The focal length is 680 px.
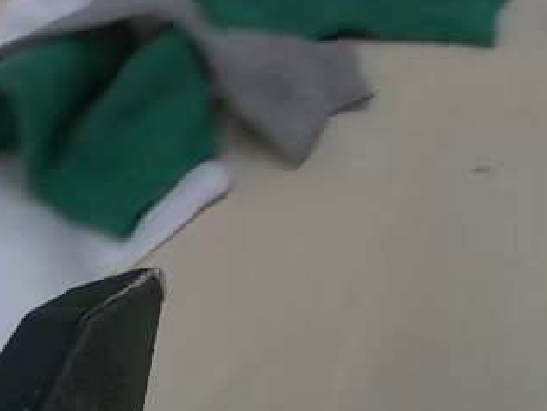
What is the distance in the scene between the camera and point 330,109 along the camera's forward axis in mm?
310

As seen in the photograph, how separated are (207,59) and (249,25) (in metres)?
0.09

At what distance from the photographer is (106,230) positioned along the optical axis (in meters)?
0.26

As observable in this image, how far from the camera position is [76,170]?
0.863ft

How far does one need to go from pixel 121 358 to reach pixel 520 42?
1.124ft

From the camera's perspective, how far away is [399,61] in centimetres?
35.7

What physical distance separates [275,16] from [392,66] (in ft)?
0.22

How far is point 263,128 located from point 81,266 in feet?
0.30

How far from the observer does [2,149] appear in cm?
26.5

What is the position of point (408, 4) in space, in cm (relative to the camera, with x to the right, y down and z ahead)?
(7.4, -11.1, 37.1)

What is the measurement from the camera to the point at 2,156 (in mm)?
264

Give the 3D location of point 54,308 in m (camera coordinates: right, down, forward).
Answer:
(-0.024, 0.012, 0.078)

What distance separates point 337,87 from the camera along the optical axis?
0.32 meters

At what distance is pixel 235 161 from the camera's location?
0.30 meters

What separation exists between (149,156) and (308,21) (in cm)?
13.4

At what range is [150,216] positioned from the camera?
271 millimetres

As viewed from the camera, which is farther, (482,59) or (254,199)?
(482,59)

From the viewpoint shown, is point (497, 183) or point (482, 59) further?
point (482, 59)

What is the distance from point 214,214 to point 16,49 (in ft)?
0.31

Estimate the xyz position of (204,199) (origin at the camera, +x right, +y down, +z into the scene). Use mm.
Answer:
(-27, -2, 279)
